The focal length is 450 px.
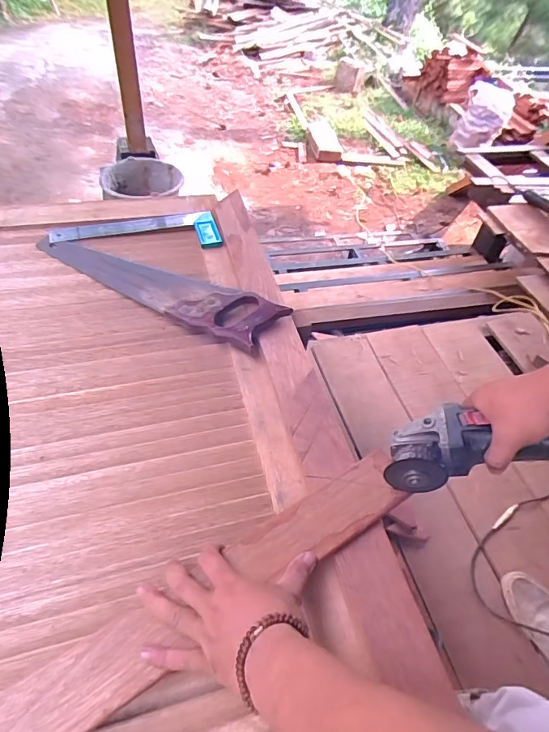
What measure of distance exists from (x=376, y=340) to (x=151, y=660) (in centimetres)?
116.3

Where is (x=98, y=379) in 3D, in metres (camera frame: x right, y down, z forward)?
(-0.244, 0.019, 0.627)

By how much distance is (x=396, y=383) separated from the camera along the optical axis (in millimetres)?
1325

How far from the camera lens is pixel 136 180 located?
59.29 inches

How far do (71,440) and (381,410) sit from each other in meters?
0.870

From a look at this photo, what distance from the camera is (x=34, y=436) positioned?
1.841 feet

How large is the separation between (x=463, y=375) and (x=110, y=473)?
3.717 ft

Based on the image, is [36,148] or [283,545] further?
[36,148]

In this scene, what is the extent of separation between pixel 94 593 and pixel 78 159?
101.38 inches

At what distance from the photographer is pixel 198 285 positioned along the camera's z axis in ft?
2.426

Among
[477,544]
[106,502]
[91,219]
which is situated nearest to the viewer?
[106,502]

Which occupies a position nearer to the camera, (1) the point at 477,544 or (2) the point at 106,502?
(2) the point at 106,502

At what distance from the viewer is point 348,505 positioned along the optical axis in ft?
1.669

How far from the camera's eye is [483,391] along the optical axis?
1.590ft

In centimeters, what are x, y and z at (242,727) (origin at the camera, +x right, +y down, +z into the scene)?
(-2.9, 32.7, 40.9)

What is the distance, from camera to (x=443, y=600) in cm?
96.5

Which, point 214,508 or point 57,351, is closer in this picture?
point 214,508

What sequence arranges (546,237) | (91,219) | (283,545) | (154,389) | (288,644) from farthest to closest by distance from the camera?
(546,237), (91,219), (154,389), (283,545), (288,644)

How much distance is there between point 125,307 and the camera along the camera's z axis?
2.357ft

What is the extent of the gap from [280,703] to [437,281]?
6.561 feet

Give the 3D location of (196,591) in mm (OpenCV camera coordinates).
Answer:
(-72, 208, 416)

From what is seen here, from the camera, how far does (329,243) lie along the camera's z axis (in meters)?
2.722

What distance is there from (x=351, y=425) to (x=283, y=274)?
1091mm
